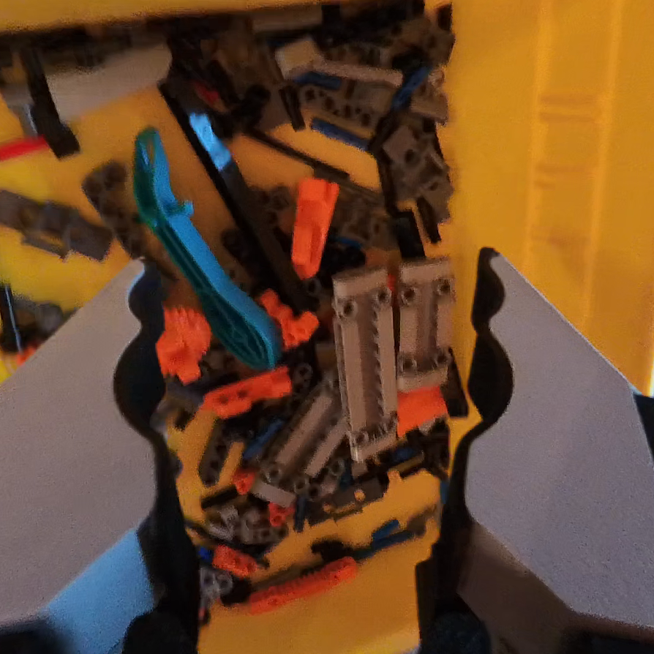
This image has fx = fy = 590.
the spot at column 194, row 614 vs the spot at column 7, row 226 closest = The spot at column 7, row 226.
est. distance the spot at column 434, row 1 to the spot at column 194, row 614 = 27.9 cm.
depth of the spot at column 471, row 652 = 5.9 cm.
